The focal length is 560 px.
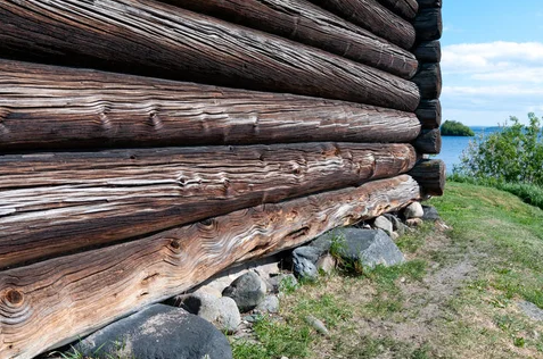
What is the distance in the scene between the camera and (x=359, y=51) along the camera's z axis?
5251mm

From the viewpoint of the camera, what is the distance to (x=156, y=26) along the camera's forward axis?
287cm

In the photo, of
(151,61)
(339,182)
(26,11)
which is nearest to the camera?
(26,11)

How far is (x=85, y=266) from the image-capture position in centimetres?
264

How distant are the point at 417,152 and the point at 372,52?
2.18 meters

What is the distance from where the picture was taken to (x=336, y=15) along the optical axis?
4909 millimetres

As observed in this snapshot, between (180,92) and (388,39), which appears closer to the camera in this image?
(180,92)

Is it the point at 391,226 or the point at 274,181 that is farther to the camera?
the point at 391,226

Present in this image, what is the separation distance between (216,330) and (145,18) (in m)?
1.66

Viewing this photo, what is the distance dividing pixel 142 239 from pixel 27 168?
32.1 inches

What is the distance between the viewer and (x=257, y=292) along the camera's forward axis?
3.70 m

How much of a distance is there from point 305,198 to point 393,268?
1210mm

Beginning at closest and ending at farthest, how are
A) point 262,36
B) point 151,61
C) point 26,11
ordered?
point 26,11 → point 151,61 → point 262,36

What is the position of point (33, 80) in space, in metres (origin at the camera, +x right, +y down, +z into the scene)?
(-1.00, -0.42, 2.34)

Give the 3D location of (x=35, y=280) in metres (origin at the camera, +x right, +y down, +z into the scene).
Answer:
(-1.03, 0.44, 2.42)

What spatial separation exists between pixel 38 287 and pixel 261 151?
70.7 inches

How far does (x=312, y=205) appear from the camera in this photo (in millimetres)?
4578

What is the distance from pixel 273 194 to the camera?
3924 mm

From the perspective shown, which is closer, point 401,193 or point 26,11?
point 26,11

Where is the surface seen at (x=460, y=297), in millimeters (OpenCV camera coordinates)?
(1558, 972, 4614)

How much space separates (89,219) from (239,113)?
1.30 metres

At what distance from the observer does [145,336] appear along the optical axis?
281cm

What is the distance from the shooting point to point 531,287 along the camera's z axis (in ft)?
17.1
